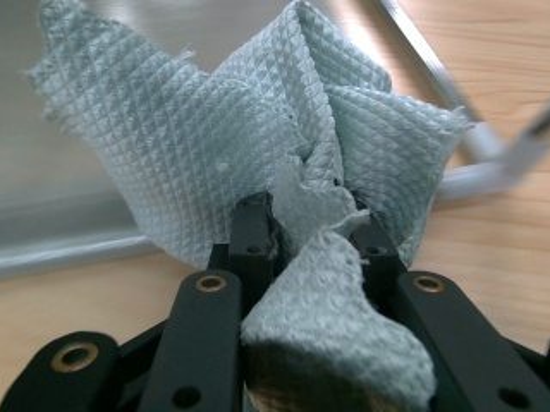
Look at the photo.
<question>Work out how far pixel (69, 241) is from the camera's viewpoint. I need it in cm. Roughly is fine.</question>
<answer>12 centimetres.</answer>
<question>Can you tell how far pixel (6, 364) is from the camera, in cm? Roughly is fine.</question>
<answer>10 centimetres.</answer>
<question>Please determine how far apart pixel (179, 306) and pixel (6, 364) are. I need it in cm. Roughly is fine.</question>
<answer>7 centimetres.</answer>
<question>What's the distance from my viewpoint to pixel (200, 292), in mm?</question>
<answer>70 millimetres.</answer>
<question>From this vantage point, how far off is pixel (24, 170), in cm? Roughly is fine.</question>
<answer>13 centimetres.</answer>
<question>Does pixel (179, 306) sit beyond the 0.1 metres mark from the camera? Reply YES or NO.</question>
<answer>NO.</answer>
